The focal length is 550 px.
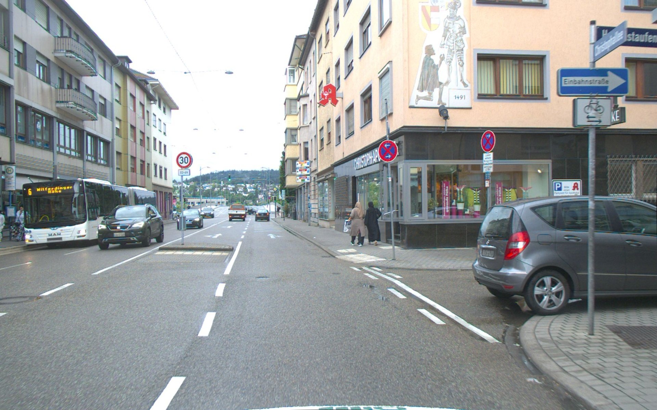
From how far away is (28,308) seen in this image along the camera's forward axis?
807 cm

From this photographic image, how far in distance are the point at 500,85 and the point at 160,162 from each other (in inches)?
2364

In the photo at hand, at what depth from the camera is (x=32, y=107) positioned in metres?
30.2

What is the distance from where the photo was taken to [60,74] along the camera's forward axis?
3490 centimetres

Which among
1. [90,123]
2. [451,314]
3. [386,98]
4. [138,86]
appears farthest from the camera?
[138,86]

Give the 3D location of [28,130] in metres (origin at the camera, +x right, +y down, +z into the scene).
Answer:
(-16.60, -3.70, 30.06)

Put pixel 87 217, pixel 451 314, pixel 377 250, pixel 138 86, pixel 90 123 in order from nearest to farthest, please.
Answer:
pixel 451 314
pixel 377 250
pixel 87 217
pixel 90 123
pixel 138 86

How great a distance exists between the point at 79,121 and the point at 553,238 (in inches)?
1485

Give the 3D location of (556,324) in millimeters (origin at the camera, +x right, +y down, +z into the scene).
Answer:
(2762, 1446, 6840)

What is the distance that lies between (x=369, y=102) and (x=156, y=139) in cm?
5139

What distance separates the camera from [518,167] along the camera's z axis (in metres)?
19.6

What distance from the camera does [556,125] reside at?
18.8m

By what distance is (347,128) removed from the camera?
29.4m

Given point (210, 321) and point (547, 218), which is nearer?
point (210, 321)

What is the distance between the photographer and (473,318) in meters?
7.52

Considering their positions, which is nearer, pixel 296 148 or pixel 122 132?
pixel 122 132

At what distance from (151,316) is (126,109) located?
48830 mm

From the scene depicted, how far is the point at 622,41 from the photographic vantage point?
5.64 metres

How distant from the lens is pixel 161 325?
23.3ft

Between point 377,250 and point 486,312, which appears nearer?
point 486,312

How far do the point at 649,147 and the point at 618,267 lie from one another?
13.9 metres

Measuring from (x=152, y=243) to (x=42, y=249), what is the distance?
543 cm

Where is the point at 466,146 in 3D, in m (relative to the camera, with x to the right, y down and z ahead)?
(4.40, -1.76, 18.32)
